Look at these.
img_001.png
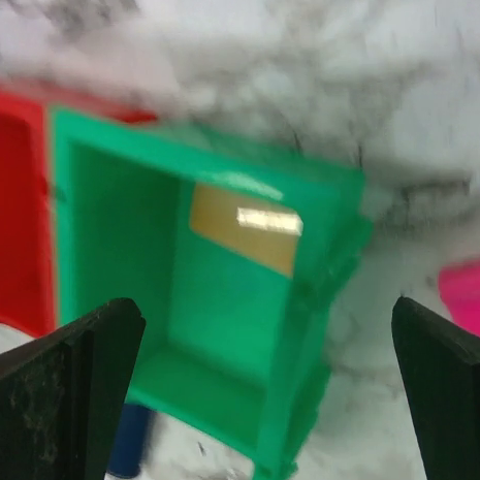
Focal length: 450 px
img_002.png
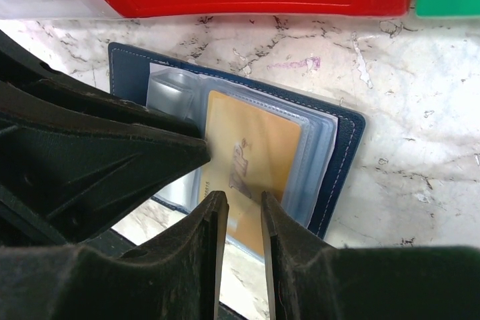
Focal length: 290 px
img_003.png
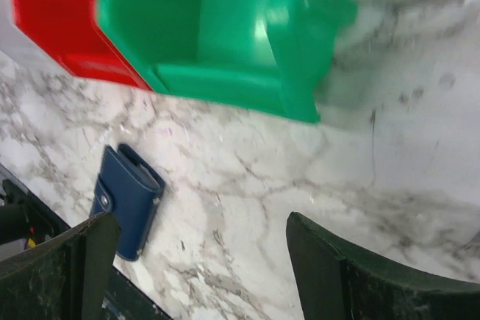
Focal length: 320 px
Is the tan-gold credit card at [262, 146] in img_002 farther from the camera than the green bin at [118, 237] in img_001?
No
